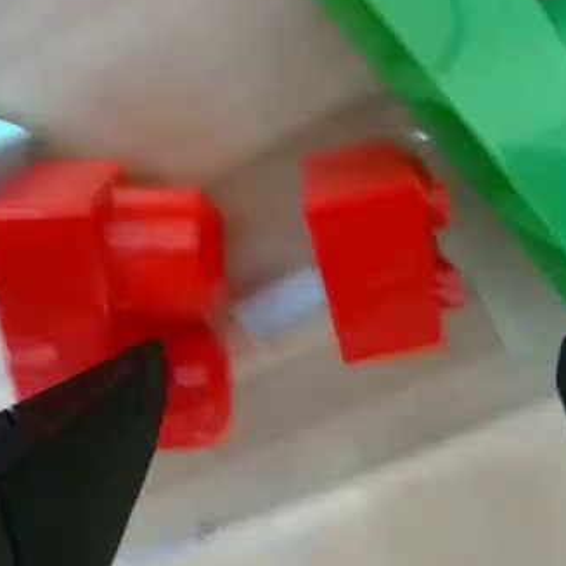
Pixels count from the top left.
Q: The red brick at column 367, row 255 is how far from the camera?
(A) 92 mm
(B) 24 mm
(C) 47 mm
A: (A) 92 mm
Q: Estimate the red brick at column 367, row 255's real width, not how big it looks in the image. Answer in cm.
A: 2.0 cm
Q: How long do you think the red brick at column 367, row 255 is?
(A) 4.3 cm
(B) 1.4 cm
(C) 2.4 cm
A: (A) 4.3 cm
